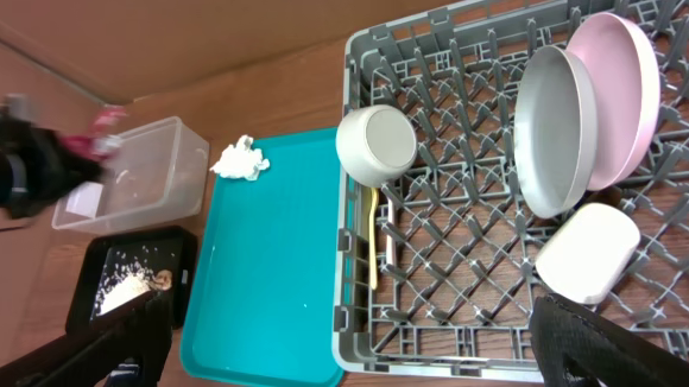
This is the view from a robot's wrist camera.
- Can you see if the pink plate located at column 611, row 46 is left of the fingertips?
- No
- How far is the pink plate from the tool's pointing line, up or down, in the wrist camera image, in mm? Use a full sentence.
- In the tool frame, the up-or-down offset from the tool line to the pink plate is 25 millimetres up.
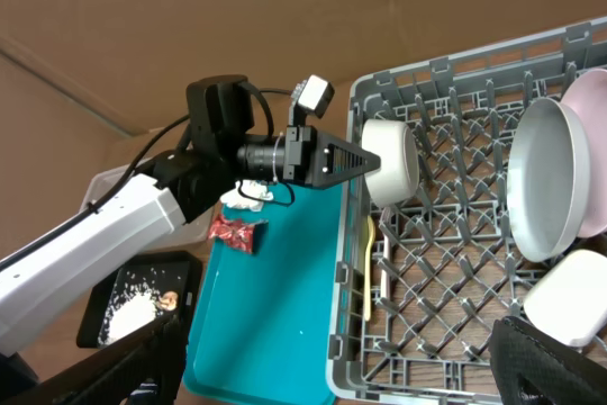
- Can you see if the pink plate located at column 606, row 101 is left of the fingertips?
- No
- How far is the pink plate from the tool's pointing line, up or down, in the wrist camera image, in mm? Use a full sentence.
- In the tool frame, the up-or-down offset from the tool line to the pink plate is 7 millimetres up.
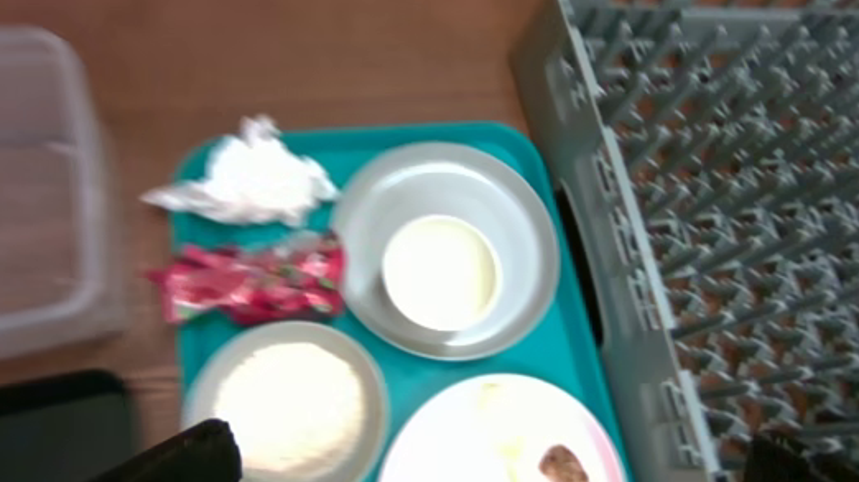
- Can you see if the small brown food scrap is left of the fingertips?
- No
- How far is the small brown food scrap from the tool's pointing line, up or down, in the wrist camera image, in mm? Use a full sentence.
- In the tool frame, the up-or-down offset from the tool line to the small brown food scrap is 248 millimetres down.
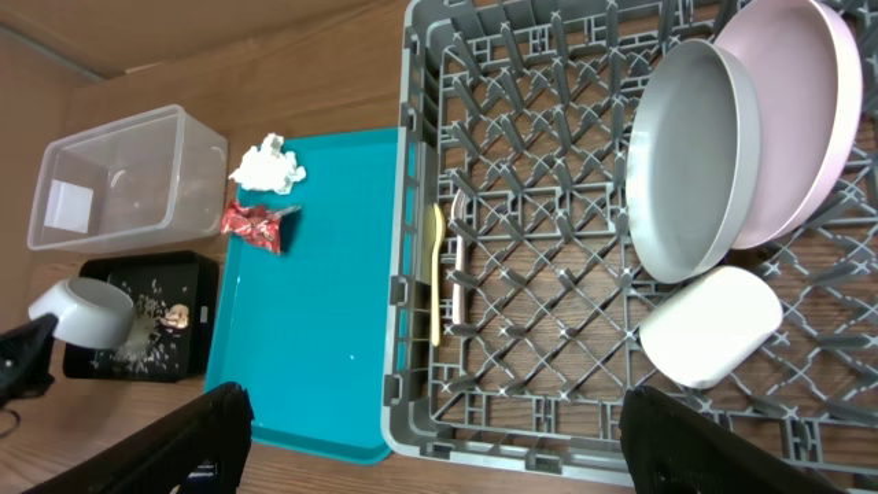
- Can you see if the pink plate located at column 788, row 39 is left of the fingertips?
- No
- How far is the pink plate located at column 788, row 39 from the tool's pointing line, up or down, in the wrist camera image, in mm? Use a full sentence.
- In the tool frame, the up-or-down offset from the tool line to the pink plate located at column 788, row 39 is 74 millimetres up.
